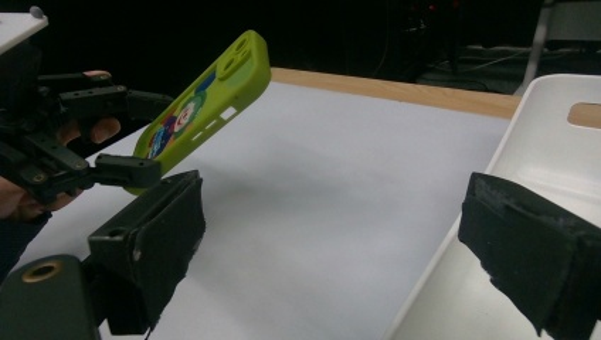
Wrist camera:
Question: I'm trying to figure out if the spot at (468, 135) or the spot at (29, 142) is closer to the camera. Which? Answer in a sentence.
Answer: I'd say the spot at (29, 142).

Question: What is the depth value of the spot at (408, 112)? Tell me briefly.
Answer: Depth: 42 centimetres.

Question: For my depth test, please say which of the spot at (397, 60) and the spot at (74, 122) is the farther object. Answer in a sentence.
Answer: The spot at (397, 60), it's more distant.

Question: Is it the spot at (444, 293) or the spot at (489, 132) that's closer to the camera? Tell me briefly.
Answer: The spot at (444, 293).

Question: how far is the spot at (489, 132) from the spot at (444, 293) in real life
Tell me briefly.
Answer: Close to 25 centimetres.

